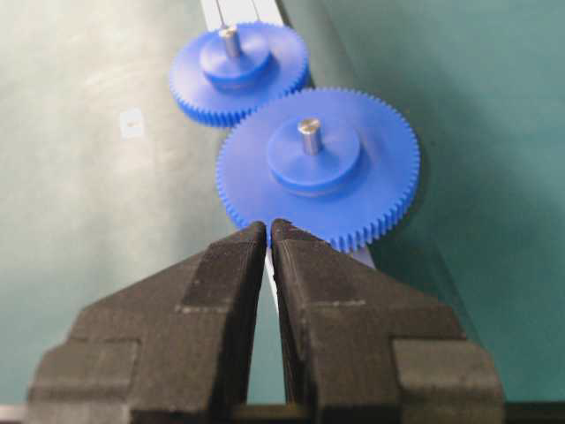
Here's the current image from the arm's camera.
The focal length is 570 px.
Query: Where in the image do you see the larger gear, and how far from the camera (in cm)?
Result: (318,168), 32.3 cm
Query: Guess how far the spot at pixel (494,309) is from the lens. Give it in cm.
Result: The camera is 32.1 cm from the spot at pixel (494,309).
